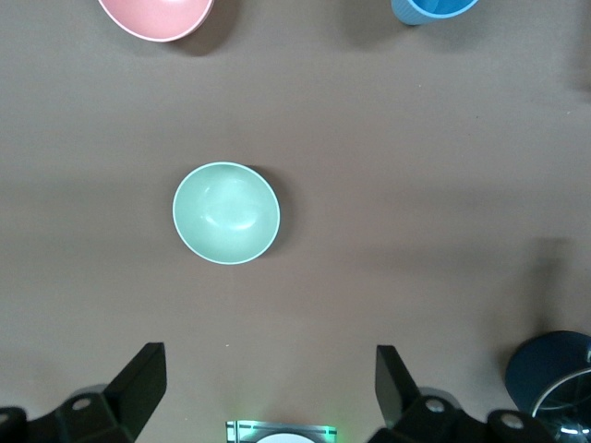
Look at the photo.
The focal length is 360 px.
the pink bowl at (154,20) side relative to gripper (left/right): left
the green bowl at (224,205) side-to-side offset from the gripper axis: left 0.088 metres
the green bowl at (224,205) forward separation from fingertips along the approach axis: 0.345 metres
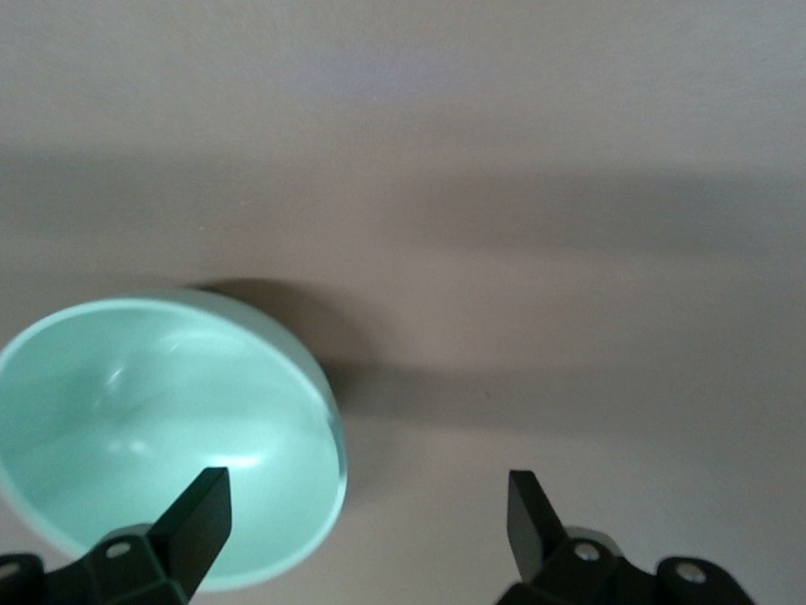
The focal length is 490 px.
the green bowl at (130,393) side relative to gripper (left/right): left
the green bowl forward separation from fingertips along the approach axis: 0.067 metres
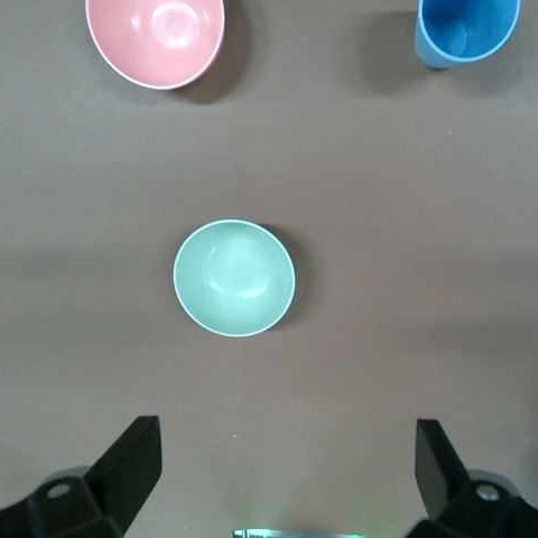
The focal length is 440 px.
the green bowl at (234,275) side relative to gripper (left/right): left
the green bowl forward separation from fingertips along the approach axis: 0.375 metres
